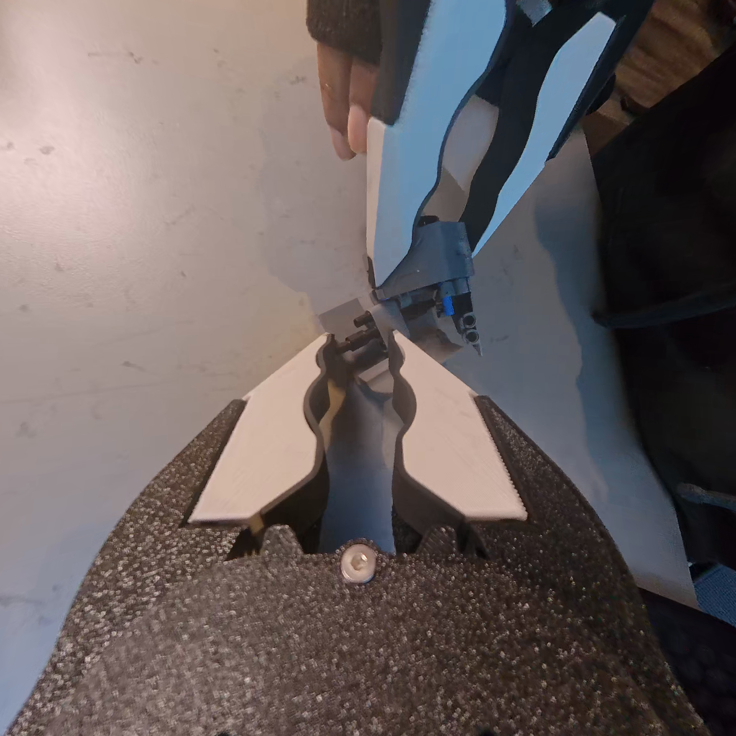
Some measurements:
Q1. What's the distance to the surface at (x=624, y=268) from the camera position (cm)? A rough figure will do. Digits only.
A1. 22

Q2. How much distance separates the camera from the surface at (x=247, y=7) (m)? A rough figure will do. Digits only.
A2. 0.18

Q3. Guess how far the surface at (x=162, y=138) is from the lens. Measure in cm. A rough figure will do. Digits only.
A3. 15

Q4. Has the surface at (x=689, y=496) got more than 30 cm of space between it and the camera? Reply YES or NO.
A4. NO

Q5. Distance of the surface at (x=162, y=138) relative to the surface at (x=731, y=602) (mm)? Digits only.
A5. 577

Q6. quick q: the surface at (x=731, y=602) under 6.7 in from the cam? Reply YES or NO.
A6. NO

